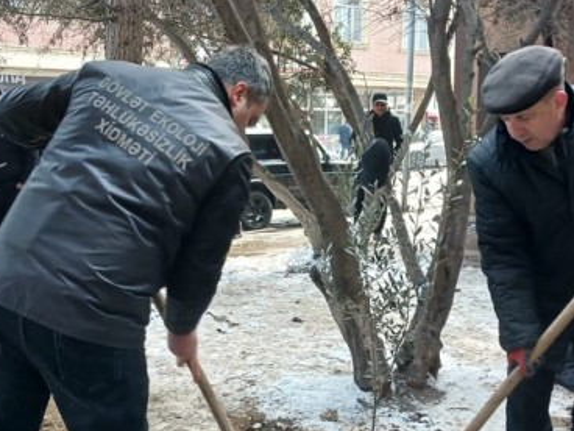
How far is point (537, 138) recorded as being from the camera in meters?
2.52

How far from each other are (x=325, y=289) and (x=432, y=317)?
650 mm

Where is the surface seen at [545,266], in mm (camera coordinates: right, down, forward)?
(865, 171, 2693)

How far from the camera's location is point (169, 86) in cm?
235

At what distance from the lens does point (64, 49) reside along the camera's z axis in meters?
13.6

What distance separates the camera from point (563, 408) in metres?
4.06

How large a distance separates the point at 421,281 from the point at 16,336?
2.30m

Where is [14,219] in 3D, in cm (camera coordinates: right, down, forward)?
(-77, 1, 224)

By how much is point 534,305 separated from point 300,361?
2390mm

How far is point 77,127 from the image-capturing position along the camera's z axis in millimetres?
2303

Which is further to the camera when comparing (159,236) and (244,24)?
(244,24)

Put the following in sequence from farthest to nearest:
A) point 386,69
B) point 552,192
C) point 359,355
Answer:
point 386,69
point 359,355
point 552,192

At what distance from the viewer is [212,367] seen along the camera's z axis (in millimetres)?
4735

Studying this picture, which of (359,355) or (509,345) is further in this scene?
(359,355)

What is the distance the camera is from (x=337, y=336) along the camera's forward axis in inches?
214

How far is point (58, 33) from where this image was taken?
8983 mm

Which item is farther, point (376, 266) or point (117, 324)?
point (376, 266)

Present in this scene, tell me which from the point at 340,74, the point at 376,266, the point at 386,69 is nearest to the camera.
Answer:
the point at 376,266

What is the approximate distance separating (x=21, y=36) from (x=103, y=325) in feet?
23.4

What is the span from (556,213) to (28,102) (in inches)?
67.7

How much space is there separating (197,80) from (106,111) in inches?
11.7

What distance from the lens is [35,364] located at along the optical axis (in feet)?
7.18

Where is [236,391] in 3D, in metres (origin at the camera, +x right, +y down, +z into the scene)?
(-0.28, 0.96, 4.32)
